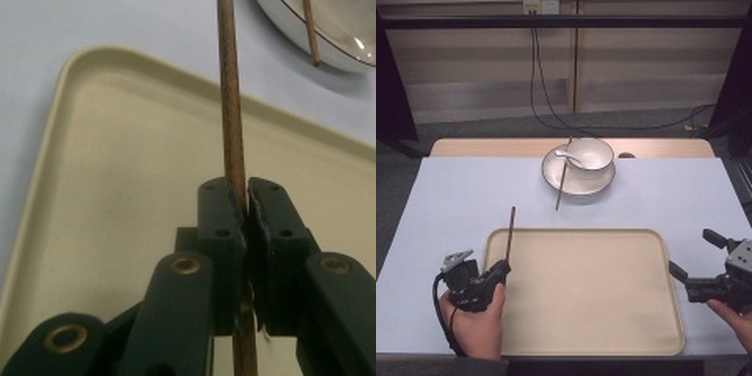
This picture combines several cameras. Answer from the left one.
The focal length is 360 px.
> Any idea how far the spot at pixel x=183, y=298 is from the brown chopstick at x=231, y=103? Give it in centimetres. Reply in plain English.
~7.6 centimetres
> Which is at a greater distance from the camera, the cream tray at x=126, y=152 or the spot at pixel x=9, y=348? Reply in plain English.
the cream tray at x=126, y=152
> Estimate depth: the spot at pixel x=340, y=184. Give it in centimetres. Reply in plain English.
Around 23.8 centimetres.
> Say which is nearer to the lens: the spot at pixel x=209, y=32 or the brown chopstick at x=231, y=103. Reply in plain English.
The brown chopstick at x=231, y=103 is nearer.
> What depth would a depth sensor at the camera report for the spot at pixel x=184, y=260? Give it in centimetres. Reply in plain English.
About 7.2 centimetres.
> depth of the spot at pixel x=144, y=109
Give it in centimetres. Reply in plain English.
It's roughly 18.8 centimetres from the lens.
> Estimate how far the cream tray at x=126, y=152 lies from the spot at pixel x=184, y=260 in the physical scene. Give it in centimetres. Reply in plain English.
Around 10.5 centimetres, point to point.
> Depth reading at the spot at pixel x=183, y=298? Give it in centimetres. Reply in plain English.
It's about 6.1 centimetres away.
